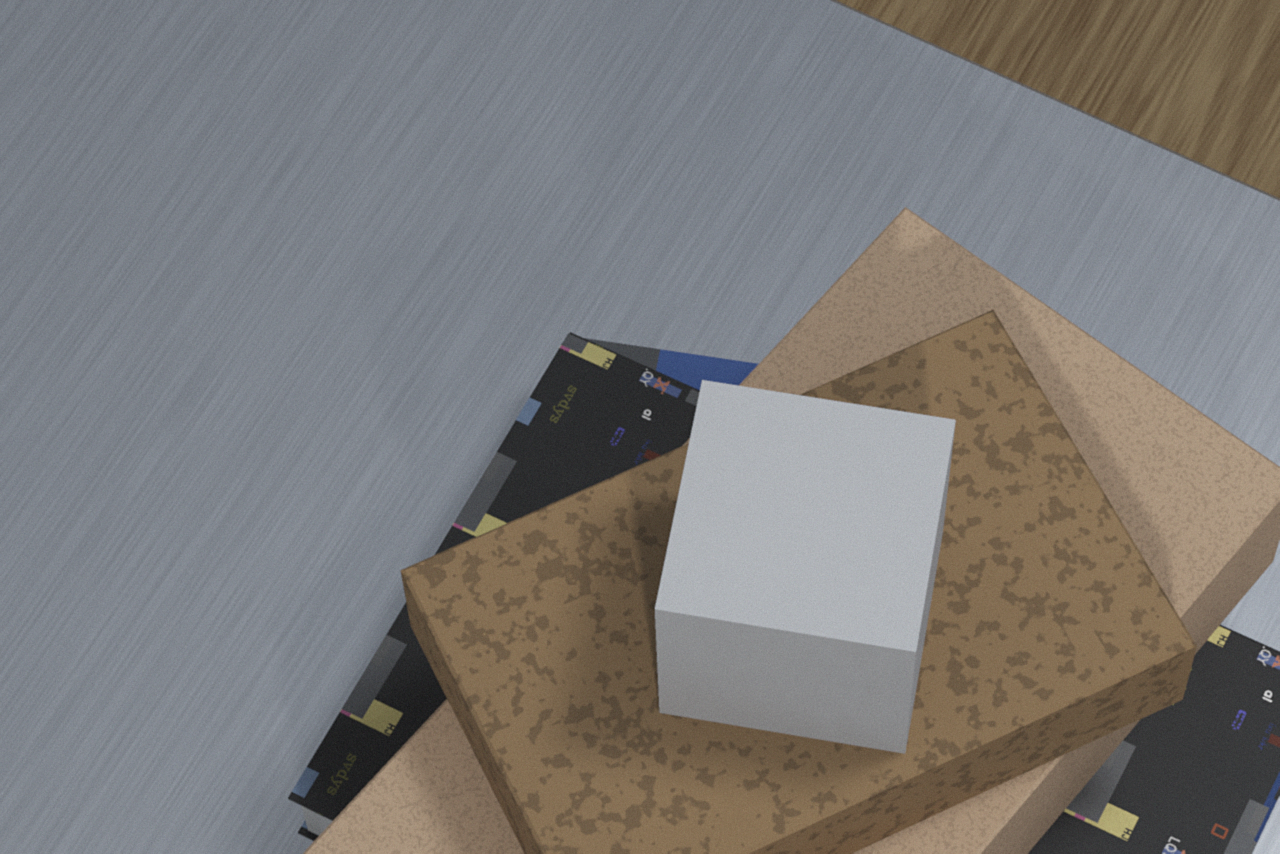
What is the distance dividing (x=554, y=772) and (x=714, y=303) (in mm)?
210

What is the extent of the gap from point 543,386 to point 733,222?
8.9cm

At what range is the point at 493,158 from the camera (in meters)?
0.983

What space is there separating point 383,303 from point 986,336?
197 mm

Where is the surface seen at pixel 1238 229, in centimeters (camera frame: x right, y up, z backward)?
(15.5, 5.1, -96.8)

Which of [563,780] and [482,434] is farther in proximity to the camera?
[482,434]

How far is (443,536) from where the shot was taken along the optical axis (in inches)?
36.71

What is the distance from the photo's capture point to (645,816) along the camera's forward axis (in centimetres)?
77.8

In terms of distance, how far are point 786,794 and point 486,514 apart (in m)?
0.145

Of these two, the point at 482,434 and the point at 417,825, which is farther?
the point at 482,434

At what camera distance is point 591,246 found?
97.0 cm

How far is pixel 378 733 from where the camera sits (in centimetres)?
87.0

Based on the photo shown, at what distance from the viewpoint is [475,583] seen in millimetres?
804

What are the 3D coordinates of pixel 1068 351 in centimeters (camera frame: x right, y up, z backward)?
(9.9, 1.7, -86.1)

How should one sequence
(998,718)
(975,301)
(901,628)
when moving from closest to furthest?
(901,628), (998,718), (975,301)

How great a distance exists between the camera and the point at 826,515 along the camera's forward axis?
75.1 centimetres

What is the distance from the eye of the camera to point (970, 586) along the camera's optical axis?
0.801m
